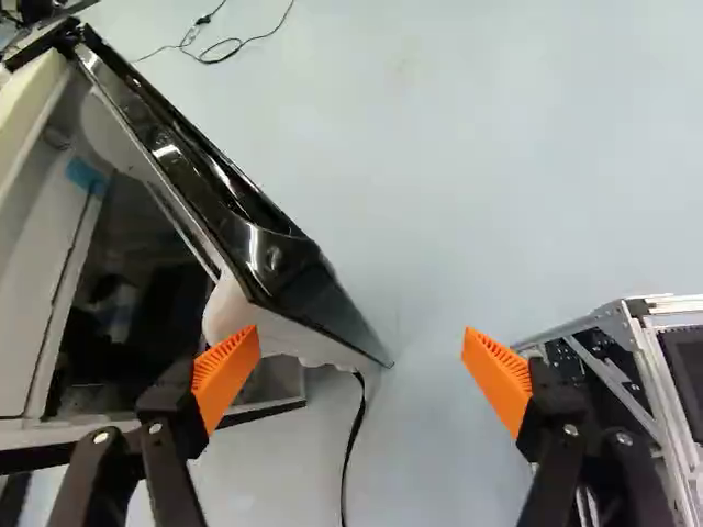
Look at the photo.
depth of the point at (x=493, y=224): 96 cm
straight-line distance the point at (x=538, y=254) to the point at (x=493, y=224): 18 cm
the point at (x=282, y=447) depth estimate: 79 cm
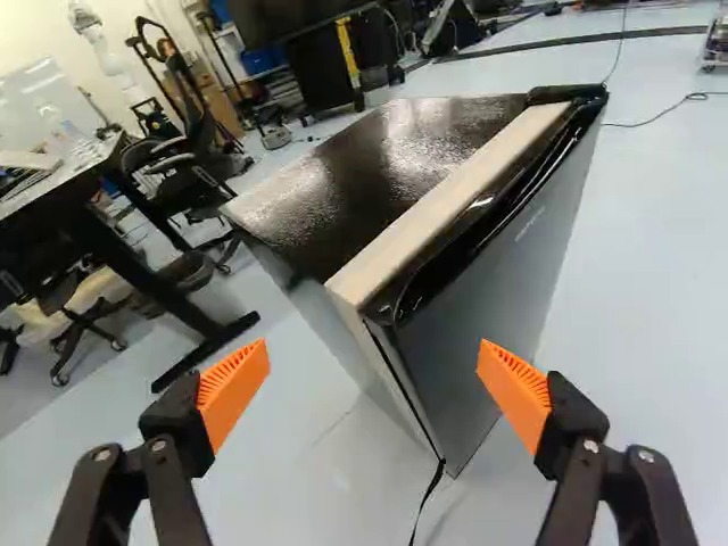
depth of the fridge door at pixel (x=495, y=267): 31 cm
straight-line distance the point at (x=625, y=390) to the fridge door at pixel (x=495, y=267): 83 cm
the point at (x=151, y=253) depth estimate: 238 cm
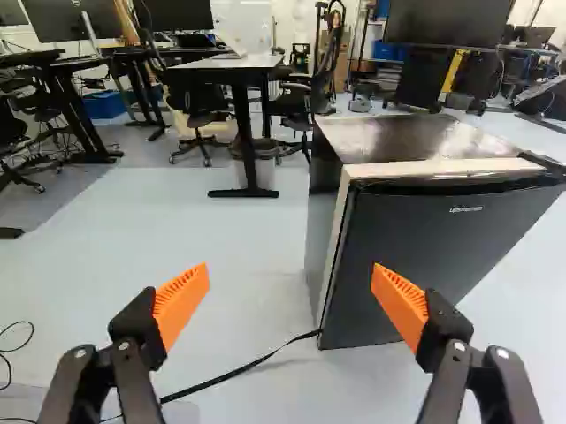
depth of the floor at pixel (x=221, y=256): 123 cm
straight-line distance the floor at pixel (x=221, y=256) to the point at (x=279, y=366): 66 cm
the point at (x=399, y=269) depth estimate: 53 cm
